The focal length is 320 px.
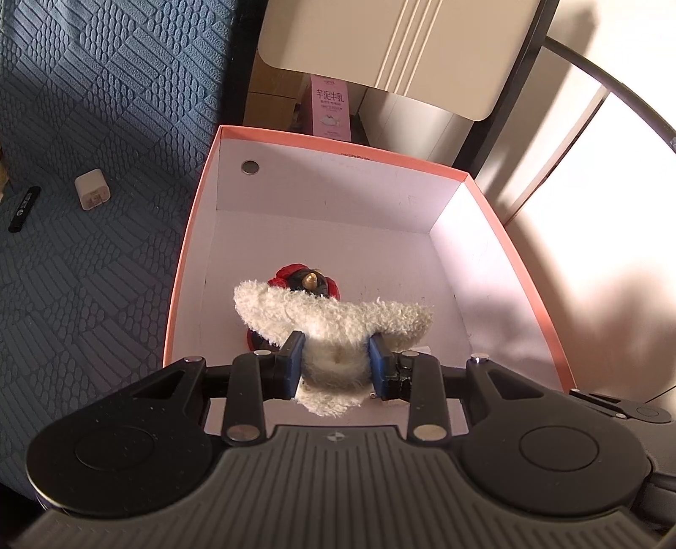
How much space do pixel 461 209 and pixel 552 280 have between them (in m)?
0.19

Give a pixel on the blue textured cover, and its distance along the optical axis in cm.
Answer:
[106, 105], 25.7 cm

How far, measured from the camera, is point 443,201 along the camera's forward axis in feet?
1.33

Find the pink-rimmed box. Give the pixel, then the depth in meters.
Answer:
(192, 237), 0.204 meters

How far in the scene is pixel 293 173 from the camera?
1.130ft

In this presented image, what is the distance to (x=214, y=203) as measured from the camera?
0.33m

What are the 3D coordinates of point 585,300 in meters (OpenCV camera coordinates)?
(0.342, 0.046, 0.332)

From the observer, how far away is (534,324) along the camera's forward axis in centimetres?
25.8

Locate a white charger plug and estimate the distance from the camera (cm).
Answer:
(93, 189), 29.8 cm

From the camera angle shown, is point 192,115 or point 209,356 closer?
point 209,356

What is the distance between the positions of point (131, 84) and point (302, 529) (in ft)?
1.27

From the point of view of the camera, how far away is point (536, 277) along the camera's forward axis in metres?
0.42

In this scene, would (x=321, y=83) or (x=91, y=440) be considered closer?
(x=91, y=440)

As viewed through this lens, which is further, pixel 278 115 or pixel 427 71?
pixel 278 115

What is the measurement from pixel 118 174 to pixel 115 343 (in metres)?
0.23

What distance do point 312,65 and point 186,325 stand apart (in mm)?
268

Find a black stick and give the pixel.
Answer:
(24, 209)

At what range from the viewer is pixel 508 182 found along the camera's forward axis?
46.9 cm

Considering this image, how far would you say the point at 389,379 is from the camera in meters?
0.10

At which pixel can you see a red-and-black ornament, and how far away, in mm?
[310,280], 235 mm

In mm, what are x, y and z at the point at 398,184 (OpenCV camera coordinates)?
(76, -100, 374)

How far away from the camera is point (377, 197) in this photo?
0.39 metres
